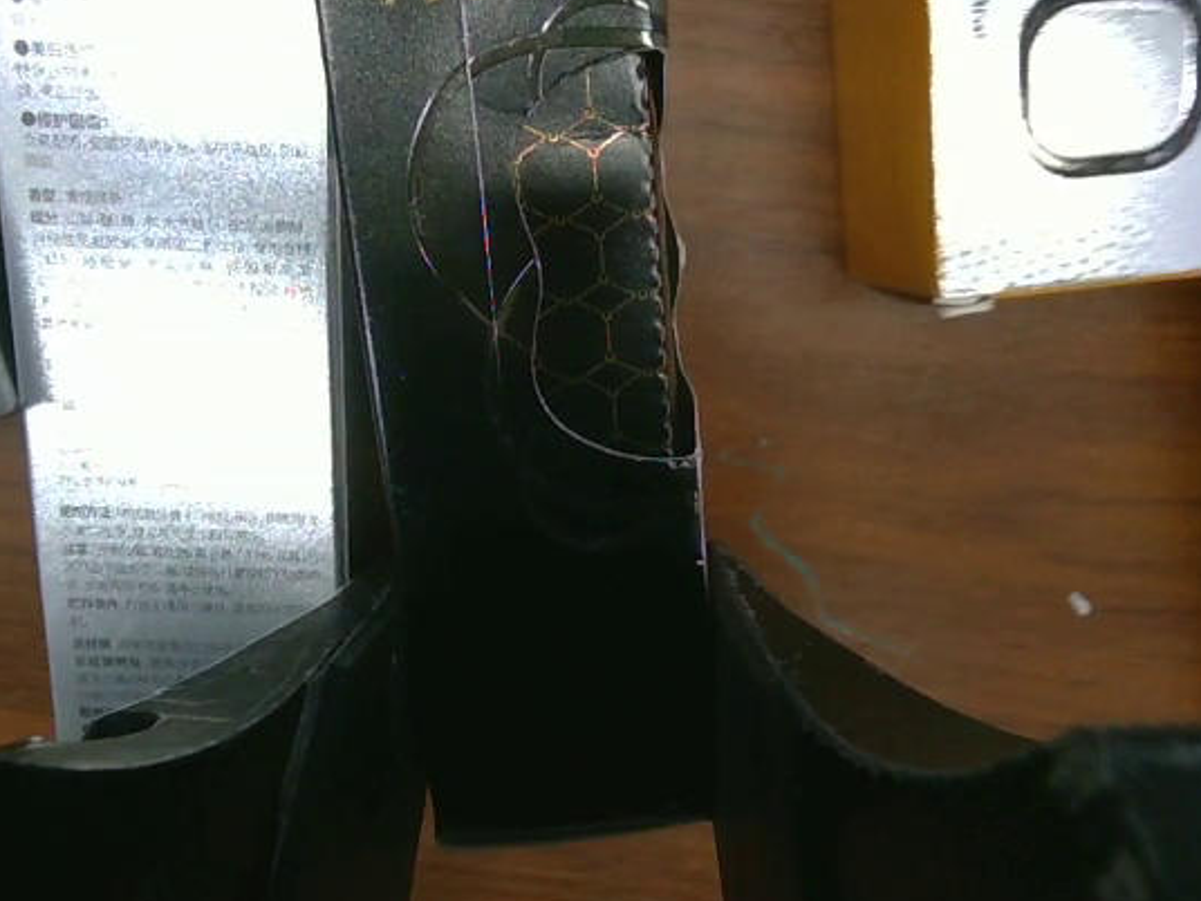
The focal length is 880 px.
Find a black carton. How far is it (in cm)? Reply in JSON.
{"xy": [494, 3], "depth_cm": 10.3}
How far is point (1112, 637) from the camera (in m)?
0.172
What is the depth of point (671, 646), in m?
0.116
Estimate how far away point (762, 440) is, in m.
0.160
